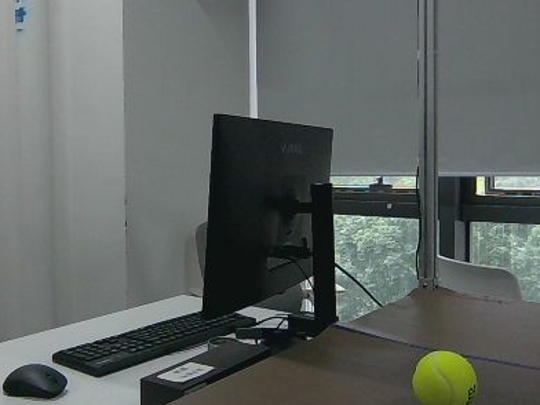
quick check: the monitor @ (263, 210) or the spot at pixel (256, 393) closer to cam? Answer in JSON.
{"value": "spot at pixel (256, 393)"}

What's the z-distance of the spot at pixel (510, 13) from the camera (feet)? Answer in JSON.
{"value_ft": 8.0}

Could you estimate how far the spot at pixel (411, 314) is from the camera (feet)? Answer in JSON.
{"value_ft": 3.7}

